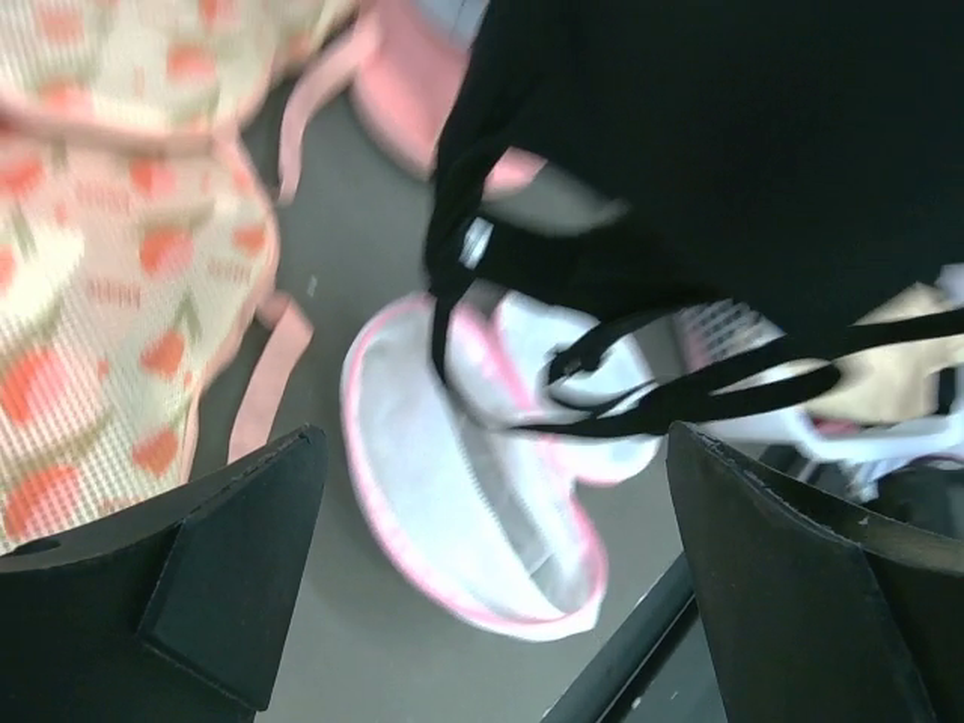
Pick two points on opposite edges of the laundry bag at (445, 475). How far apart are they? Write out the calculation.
Physical size: about 17.7 cm
Edge pixels: (349, 353), (571, 633)
Apparent size = sqrt((571 - 349)^2 + (633 - 353)^2) = 357 px
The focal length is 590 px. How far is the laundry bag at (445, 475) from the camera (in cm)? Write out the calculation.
Distance = focal length * physical size / apparent size = 590 * 17.7 / 357 = 29.3 cm
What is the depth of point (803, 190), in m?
0.15
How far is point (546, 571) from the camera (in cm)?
31.0
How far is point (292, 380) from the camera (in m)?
0.35
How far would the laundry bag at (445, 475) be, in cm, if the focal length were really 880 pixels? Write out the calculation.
Distance = focal length * physical size / apparent size = 880 * 17.7 / 357 = 43.6 cm
